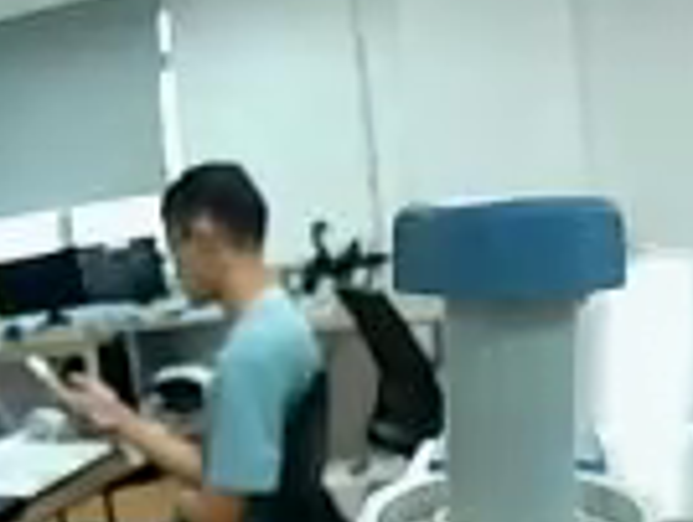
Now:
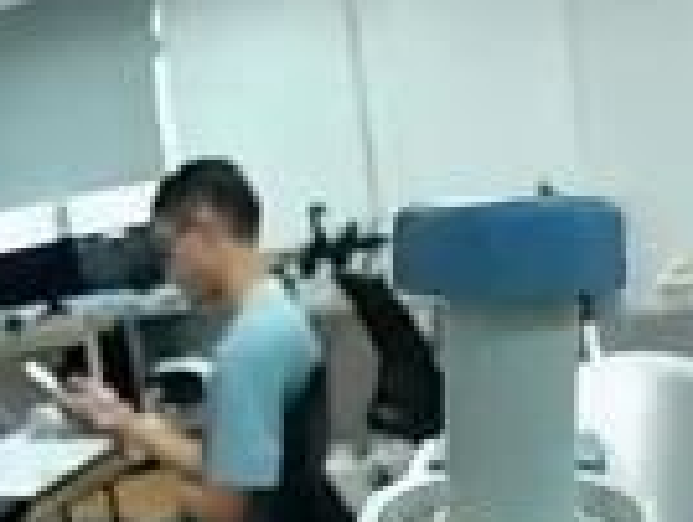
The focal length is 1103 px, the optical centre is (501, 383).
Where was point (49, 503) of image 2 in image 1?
[45, 506]
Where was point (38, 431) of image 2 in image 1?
[37, 433]
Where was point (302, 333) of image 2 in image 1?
[304, 340]
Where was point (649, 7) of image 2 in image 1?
[655, 32]
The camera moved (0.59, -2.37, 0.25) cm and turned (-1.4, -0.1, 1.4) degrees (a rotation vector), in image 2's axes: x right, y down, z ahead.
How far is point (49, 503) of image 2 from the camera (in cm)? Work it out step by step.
Same point in image 1: (45, 506)
Lens distortion: too large to triangulate
Depth by eye: about 193.2 cm
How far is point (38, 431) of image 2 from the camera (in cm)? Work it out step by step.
Same point in image 1: (37, 433)
Lens distortion: too large to triangulate
Depth by eye: about 229.6 cm
